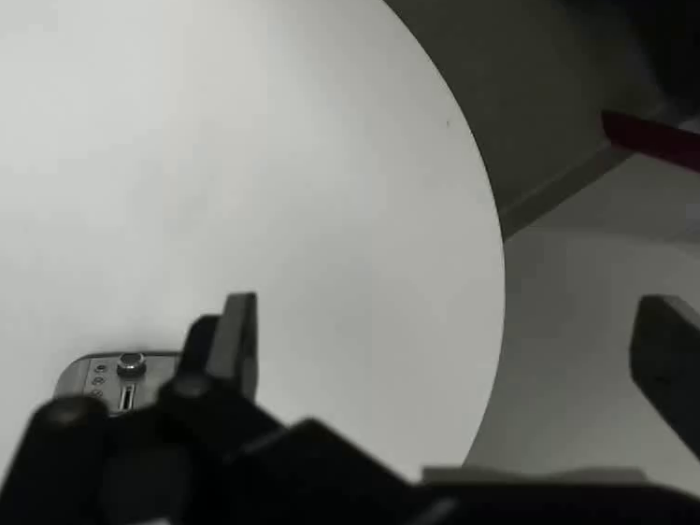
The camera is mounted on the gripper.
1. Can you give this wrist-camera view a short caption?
A robot's dark gripper hovers over a round white table, partly covering a silver appliance.
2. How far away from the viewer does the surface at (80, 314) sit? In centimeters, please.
64.8
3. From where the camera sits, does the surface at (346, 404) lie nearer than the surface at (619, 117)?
yep
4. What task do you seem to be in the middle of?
I seem to be reaching toward a silver appliance with a knob and buttons, perhaps to operate it.
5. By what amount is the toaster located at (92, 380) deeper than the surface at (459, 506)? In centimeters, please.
53.4
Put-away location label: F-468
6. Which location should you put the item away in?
It should go in location F-468.
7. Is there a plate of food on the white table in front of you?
No, there isn't.
